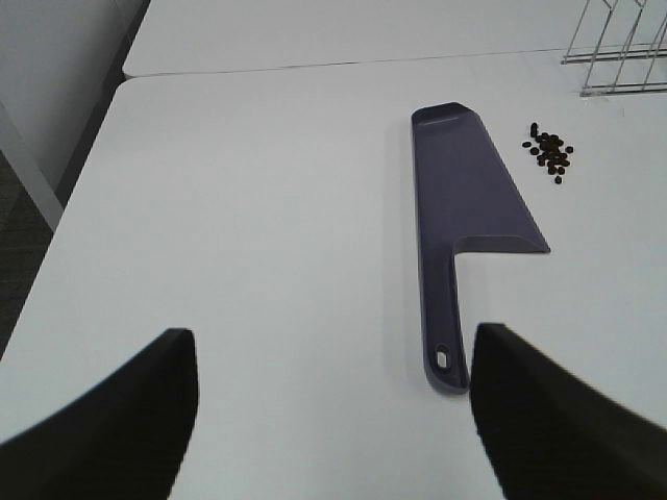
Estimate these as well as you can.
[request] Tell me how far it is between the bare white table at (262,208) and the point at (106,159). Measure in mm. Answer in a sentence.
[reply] The bare white table at (262,208) and the point at (106,159) sit about 188 millimeters from each other.
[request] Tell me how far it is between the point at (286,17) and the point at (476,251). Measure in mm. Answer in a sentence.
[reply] The point at (286,17) and the point at (476,251) sit about 459 millimeters from each other.
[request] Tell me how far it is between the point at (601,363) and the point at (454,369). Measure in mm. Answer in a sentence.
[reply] The point at (601,363) and the point at (454,369) sit about 107 millimeters from each other.
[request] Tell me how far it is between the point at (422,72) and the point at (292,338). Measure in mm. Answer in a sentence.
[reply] The point at (422,72) and the point at (292,338) sit about 374 millimeters from each other.
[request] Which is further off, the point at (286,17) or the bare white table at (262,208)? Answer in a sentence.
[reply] From the camera's viewpoint, the farther of the point at (286,17) and the bare white table at (262,208) is the point at (286,17).
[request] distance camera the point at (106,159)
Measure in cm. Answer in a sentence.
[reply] In camera coordinates, the point at (106,159) has a depth of 54.7 centimeters.
